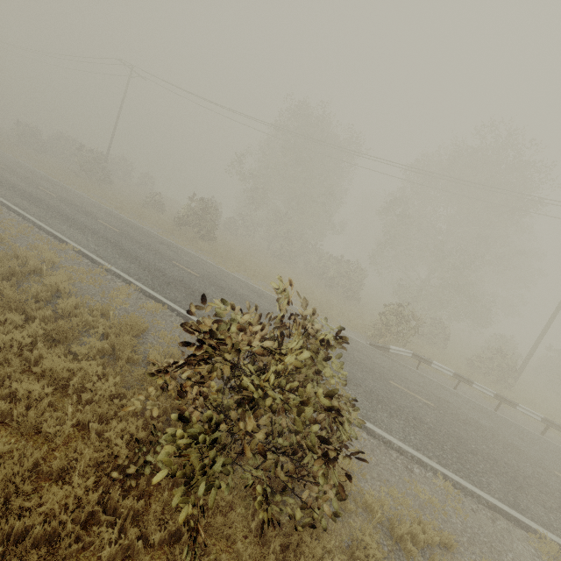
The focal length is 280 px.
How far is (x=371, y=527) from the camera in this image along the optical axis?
5.06 m

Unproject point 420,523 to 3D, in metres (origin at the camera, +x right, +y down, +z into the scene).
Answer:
(2.83, 4.93, 5.69)

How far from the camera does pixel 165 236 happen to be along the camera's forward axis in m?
20.1

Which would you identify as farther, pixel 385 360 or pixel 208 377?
pixel 385 360

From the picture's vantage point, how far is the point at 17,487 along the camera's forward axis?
370 cm

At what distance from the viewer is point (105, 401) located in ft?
17.8

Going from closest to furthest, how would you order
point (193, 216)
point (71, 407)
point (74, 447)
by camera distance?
point (74, 447)
point (71, 407)
point (193, 216)

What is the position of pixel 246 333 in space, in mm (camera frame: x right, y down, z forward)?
(-567, 891, 4715)

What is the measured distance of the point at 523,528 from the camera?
6785mm

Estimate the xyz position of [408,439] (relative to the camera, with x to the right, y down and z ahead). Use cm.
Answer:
(370, 461, 813)

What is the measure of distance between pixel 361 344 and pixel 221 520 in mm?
11456

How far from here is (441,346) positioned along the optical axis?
846 inches

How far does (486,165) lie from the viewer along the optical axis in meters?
23.1

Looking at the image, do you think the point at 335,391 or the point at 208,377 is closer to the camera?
the point at 335,391

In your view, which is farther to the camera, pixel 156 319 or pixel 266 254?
pixel 266 254

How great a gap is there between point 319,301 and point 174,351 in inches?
562

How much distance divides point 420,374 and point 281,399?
12838mm

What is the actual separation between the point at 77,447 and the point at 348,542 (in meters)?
4.81

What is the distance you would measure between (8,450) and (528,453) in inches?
580

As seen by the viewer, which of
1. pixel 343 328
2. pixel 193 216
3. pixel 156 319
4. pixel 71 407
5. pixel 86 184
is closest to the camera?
pixel 343 328

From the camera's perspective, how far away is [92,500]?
375 cm

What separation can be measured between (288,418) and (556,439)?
54.5 feet

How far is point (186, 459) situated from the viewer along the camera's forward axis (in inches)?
118
